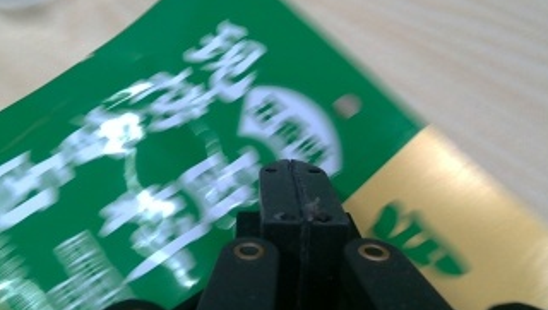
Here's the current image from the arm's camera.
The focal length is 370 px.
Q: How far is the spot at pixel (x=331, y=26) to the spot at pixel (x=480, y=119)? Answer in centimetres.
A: 7.5 cm
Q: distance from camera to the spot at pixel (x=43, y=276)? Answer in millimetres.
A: Estimated at 106 mm.
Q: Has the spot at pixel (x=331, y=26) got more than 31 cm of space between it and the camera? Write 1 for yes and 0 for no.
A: 0
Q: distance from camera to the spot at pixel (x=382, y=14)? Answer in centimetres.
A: I'd say 18.0 cm.
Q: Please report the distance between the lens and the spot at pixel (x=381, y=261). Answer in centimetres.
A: About 6.8 cm from the camera.
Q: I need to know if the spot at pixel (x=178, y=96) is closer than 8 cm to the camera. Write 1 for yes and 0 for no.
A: 0
